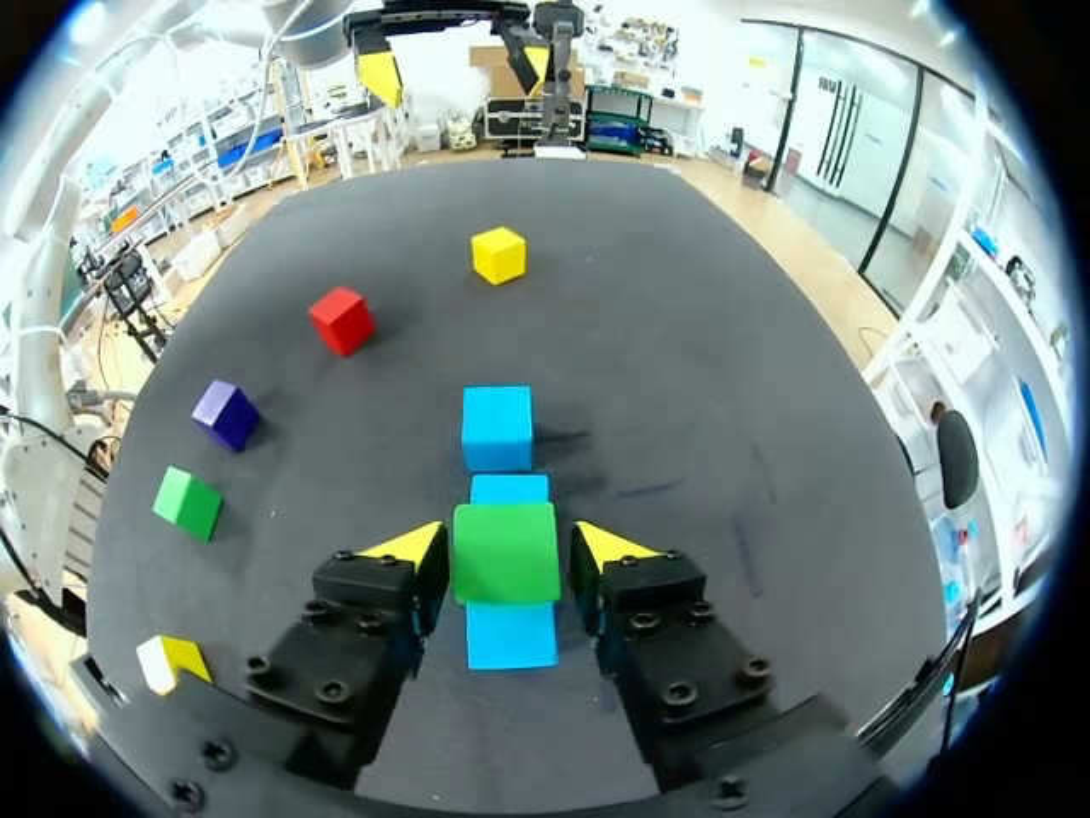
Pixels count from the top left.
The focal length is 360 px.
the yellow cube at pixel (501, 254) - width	4 centimeters
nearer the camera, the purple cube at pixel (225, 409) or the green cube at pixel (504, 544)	the green cube
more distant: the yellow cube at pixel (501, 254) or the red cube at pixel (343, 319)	the yellow cube
